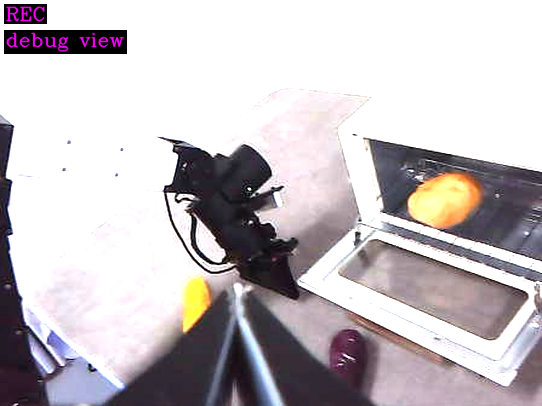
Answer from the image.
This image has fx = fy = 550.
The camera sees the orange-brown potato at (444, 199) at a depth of 68.9 centimeters.
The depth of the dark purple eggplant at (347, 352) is 66.4 centimeters.
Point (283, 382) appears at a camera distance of 8.8 centimeters.
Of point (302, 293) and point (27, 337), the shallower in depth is point (27, 337).
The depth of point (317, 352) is 72.3 centimeters.
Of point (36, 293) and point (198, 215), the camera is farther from point (36, 293).
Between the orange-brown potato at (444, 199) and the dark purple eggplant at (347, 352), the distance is 22.2 centimeters.
